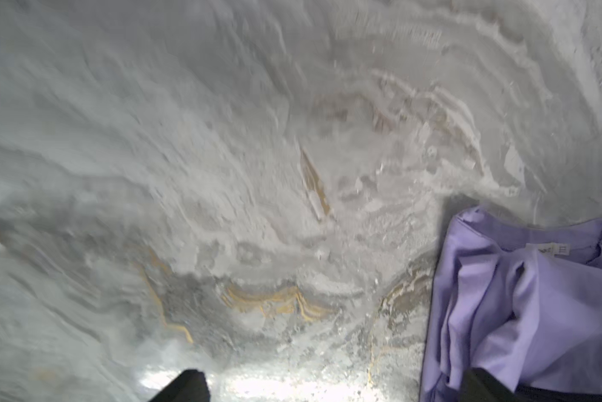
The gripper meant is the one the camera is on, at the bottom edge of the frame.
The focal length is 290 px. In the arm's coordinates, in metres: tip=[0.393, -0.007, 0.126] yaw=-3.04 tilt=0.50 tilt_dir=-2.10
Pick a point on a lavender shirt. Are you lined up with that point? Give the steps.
Lavender shirt: pixel (532, 314)
Spot straight below the gripper: (286, 289)
Gap right in the picture ≈ 0.175 m
Gap up in the picture ≈ -0.020 m
Picture right, in the arm's axes = (cos(yaw), sin(yaw)) = (cos(-3.04), sin(-3.04)) = (-0.995, -0.101)
Picture up, in the arm's axes = (-sin(yaw), cos(yaw)) = (0.101, -0.995)
Move = gap right × picture right + gap up × picture up = 0.175 × (-0.995, -0.101) + (-0.020) × (0.101, -0.995) = (-0.176, 0.002) m
New position = tip + move = (0.393, -0.007) + (-0.176, 0.002) = (0.217, -0.005) m
Distance to move = √((-0.176)² + 0.002²) = 0.176 m
Lined up (within 0.02 m)? 0.176 ≥ 0.02, so no
